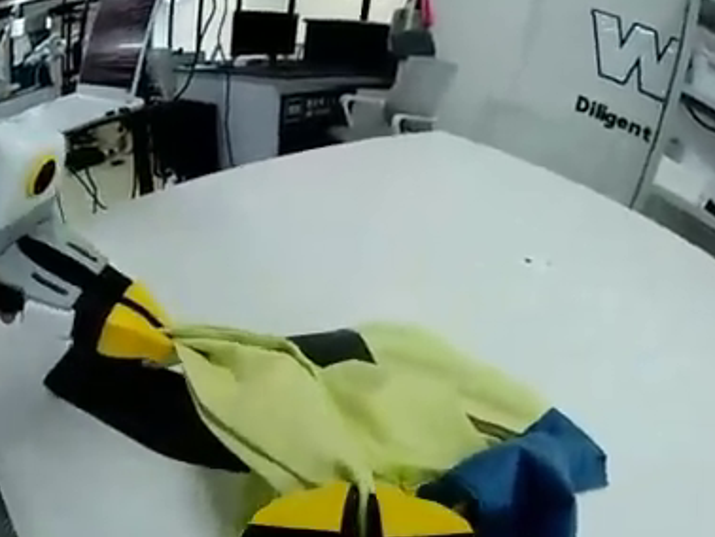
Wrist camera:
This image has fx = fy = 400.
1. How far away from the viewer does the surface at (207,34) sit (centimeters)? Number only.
444.9
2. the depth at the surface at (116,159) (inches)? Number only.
121.8
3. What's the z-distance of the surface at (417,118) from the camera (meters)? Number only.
2.005
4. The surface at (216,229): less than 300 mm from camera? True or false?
false
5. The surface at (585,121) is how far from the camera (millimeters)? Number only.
2167
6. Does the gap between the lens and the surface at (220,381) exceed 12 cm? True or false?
true
